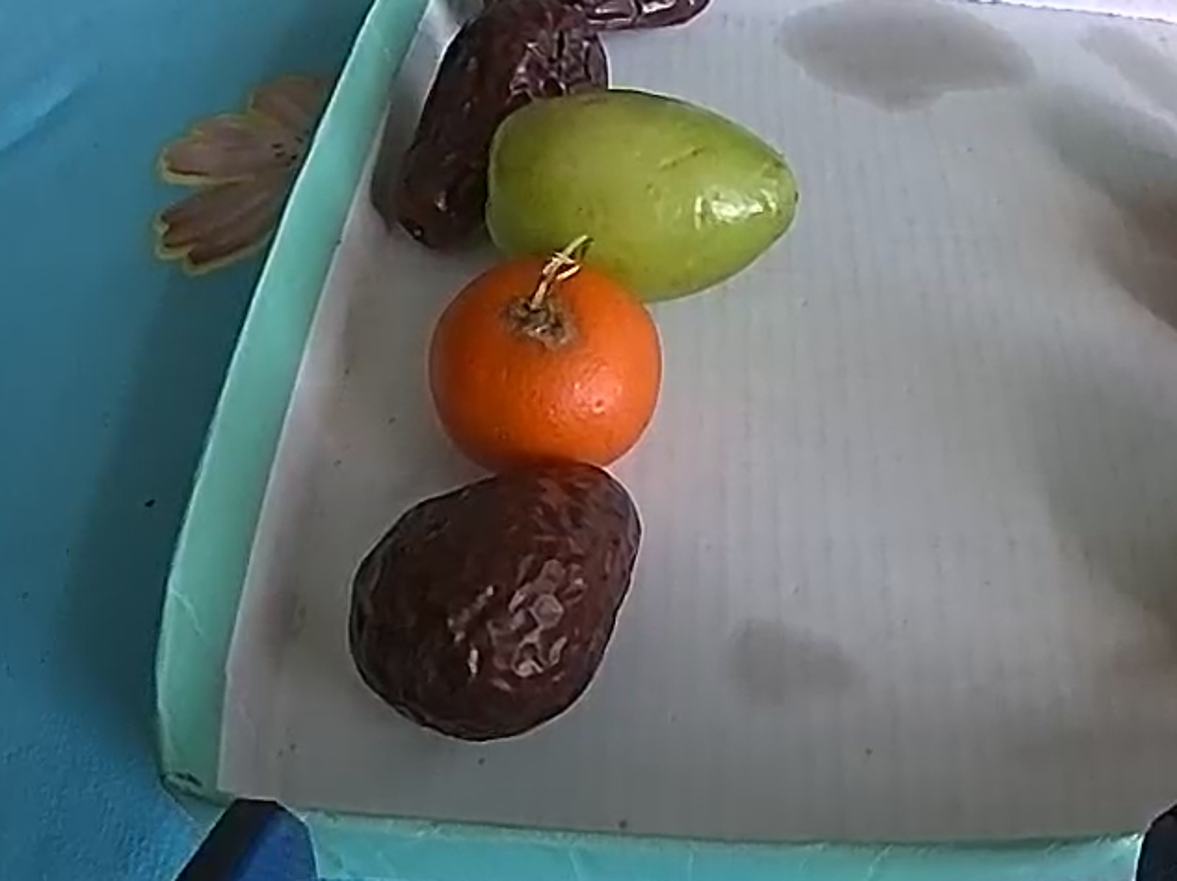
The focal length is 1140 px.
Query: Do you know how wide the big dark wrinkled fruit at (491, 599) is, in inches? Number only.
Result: 1.3
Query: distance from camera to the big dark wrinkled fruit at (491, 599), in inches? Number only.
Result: 5.5
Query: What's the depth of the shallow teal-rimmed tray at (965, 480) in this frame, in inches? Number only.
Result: 7.4
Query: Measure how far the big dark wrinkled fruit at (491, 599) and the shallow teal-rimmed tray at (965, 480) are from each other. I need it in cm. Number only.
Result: 8.5
